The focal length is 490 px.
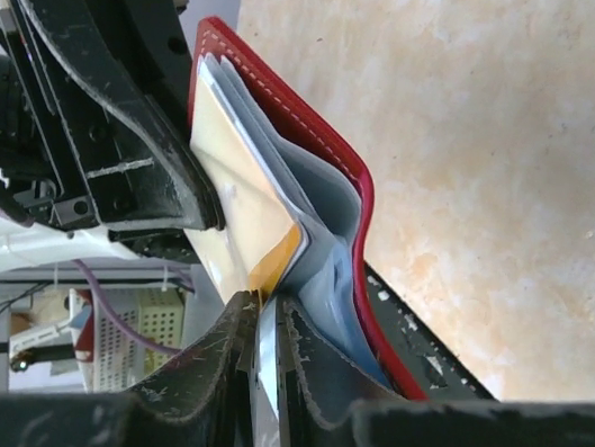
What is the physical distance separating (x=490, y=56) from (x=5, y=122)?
0.838 ft

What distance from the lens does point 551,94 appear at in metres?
0.221

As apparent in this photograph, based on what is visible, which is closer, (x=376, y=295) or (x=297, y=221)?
(x=297, y=221)

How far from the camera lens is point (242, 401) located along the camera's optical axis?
3.59 inches

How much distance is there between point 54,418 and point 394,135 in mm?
313

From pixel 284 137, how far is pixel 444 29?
197 mm

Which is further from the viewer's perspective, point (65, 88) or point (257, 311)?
point (65, 88)

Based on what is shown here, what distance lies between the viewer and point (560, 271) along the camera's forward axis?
21.5 cm

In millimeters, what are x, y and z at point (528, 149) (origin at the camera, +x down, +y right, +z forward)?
(-35, 107, 231)

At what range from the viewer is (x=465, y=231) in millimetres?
267

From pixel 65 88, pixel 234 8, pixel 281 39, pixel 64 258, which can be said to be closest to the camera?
pixel 65 88

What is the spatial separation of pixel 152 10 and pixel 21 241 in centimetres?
30.9

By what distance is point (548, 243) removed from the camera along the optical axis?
8.69 inches

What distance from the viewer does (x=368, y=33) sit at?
35.6cm

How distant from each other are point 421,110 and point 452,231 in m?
0.079

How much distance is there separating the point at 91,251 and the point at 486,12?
0.367 metres

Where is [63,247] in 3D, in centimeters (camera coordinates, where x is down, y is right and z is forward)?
(2.1, -21.2, 43.0)

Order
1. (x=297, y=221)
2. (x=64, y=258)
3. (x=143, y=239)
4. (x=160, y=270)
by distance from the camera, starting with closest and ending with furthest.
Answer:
1. (x=297, y=221)
2. (x=143, y=239)
3. (x=64, y=258)
4. (x=160, y=270)

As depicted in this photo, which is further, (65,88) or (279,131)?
(65,88)

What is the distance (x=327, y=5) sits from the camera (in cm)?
41.5

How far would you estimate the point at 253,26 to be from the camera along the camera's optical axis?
585 millimetres

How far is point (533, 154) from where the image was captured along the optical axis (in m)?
0.229

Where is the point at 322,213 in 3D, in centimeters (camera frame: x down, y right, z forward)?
(-0.3, 0.6, 12.7)
